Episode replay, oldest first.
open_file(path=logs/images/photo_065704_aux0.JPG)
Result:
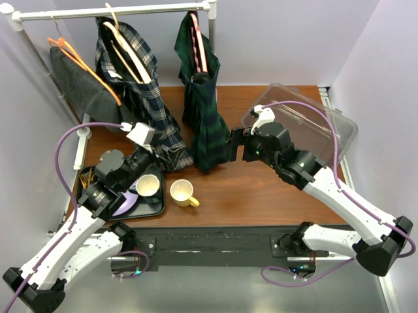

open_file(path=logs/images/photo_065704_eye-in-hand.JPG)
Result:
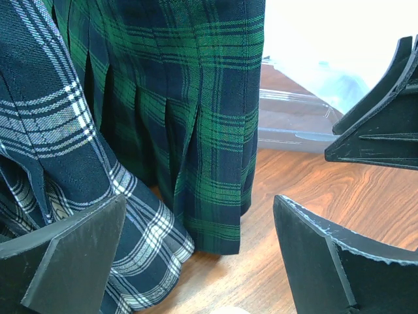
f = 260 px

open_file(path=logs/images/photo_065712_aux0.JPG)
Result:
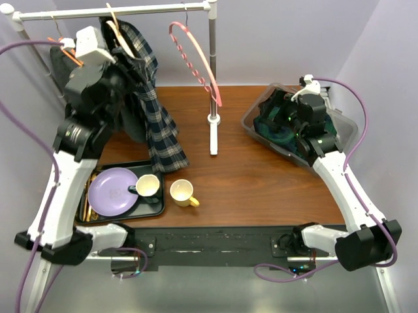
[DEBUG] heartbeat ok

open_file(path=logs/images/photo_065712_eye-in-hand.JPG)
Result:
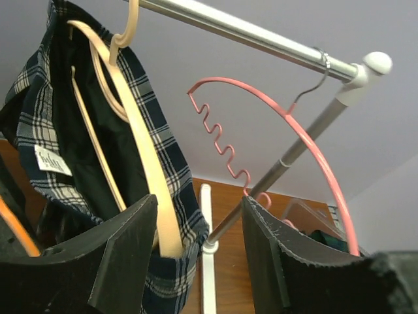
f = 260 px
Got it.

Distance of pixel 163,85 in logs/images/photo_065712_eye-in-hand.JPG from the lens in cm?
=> Around 58.8 centimeters.
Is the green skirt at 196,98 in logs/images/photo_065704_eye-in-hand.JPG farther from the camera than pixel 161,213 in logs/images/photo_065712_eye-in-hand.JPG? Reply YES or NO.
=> YES.
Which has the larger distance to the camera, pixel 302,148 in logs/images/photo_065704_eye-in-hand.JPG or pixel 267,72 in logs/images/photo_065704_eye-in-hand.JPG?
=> Pixel 267,72 in logs/images/photo_065704_eye-in-hand.JPG.
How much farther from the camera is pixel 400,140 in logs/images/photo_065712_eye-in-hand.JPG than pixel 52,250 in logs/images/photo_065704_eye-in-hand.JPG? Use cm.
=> 67.4 centimeters.
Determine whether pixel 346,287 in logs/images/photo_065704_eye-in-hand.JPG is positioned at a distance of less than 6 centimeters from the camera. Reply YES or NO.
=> NO.
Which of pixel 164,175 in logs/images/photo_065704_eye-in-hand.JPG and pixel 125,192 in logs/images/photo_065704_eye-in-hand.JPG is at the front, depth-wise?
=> Pixel 125,192 in logs/images/photo_065704_eye-in-hand.JPG.
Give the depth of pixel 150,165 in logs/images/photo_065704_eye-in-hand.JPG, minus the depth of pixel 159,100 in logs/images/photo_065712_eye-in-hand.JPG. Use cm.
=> -18.5 centimeters.
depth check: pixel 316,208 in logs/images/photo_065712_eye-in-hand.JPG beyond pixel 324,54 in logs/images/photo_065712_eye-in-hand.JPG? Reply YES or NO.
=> YES.
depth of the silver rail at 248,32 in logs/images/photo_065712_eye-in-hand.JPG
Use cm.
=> Around 23.0 centimeters.
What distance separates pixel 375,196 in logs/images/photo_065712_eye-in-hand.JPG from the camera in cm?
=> Around 89.7 centimeters.
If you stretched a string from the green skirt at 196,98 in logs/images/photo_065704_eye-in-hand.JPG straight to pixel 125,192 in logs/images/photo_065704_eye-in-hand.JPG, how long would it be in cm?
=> Around 12.1 centimeters.
